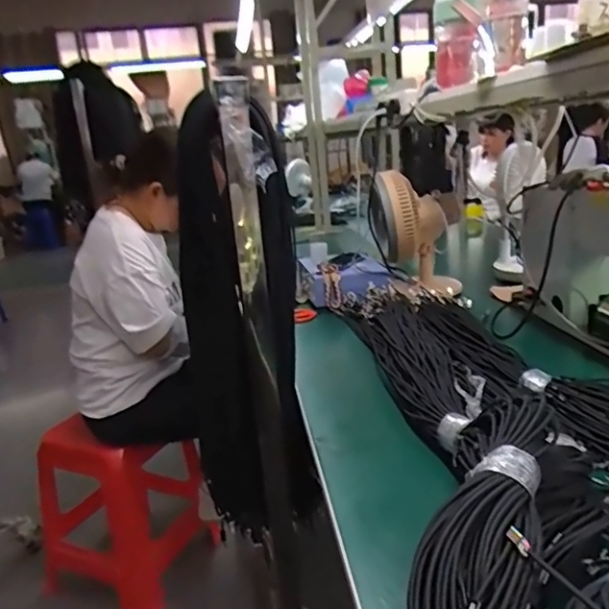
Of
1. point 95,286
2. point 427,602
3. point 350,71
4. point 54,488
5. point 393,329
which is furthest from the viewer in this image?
point 350,71

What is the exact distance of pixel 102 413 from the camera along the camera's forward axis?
1316mm

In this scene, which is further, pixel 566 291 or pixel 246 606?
pixel 246 606

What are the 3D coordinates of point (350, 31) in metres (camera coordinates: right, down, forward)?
(0.178, -1.067, 2.149)

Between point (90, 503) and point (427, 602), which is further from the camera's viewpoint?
point (90, 503)

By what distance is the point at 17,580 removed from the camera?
1582mm

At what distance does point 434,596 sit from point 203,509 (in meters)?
1.205

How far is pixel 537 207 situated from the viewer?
43.78 inches

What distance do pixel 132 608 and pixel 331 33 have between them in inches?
82.80

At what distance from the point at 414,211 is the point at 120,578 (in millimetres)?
1278

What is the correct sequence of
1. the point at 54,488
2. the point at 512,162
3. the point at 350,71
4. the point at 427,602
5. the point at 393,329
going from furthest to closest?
the point at 350,71 > the point at 54,488 > the point at 512,162 > the point at 393,329 > the point at 427,602

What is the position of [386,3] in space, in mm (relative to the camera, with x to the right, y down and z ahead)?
(271, -993, 1815)

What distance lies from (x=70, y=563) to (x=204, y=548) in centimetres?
37.6

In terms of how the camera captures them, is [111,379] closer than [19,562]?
Yes

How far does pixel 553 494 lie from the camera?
53.2cm

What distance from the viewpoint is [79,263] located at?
1246 mm

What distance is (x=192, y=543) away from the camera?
1.558 metres

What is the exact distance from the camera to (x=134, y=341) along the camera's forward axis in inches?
50.66

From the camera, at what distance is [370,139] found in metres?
2.611

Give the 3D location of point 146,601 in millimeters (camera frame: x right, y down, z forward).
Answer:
(-436, 820, 1519)

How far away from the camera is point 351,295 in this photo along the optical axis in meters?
1.334

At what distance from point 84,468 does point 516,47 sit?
1.396m

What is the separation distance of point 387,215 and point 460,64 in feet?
1.179
